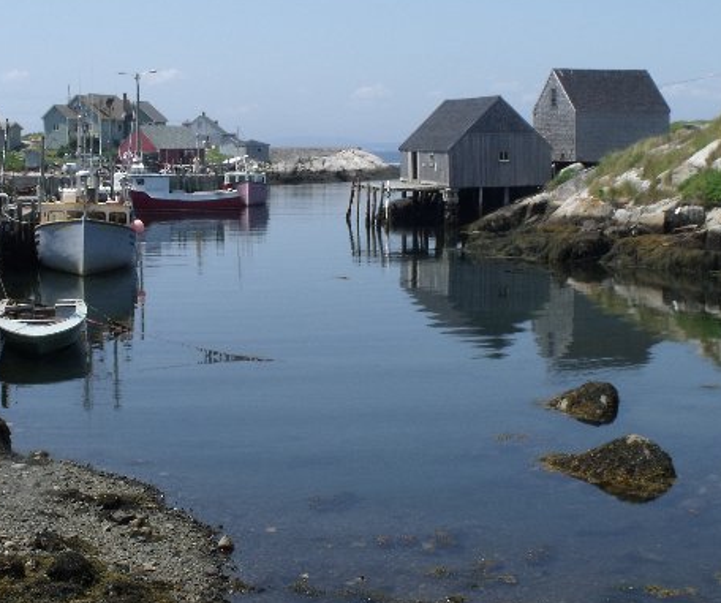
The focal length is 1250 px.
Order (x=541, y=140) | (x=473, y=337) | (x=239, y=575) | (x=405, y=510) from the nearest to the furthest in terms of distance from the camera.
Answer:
(x=239, y=575) → (x=405, y=510) → (x=473, y=337) → (x=541, y=140)

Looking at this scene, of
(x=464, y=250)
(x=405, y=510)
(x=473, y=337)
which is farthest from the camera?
(x=464, y=250)

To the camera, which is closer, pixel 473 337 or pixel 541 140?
pixel 473 337

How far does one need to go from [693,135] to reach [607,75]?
19.9m

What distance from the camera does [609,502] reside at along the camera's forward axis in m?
17.2

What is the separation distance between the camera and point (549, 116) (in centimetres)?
7573

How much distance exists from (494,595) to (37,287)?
32.9 metres

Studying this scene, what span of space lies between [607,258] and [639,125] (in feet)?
87.4

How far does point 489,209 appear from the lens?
69.2 m

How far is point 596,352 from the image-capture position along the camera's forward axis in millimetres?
30535

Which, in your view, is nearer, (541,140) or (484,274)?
(484,274)

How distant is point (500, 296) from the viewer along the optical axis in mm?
41789

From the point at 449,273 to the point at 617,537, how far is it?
109 ft

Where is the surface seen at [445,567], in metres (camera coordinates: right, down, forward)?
(0.97, 3.04, 14.46)

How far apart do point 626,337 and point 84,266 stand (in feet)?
69.2

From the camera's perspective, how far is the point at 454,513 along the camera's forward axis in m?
16.6

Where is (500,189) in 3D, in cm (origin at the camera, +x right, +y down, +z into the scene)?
(777, -625, 6954)

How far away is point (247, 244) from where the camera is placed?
6095 cm

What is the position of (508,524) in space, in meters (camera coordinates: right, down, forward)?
(1.89, 2.85, 16.18)

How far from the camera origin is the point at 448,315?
37.2 m

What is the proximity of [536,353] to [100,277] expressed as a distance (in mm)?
20698

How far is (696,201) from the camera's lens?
1954 inches
